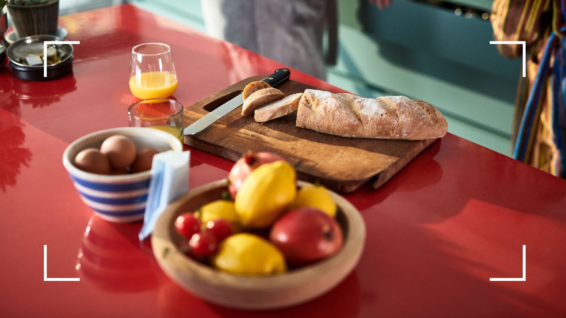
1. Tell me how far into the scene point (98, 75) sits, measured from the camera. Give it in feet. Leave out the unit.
5.9
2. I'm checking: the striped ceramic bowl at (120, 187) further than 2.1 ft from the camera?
Yes.
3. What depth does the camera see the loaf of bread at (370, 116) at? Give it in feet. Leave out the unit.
4.7
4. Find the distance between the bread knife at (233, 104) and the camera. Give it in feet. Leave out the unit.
5.1
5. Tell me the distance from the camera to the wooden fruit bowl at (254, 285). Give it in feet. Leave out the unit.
3.3
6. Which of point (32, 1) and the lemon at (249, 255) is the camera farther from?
point (32, 1)
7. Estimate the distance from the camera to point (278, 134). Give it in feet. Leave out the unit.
4.8
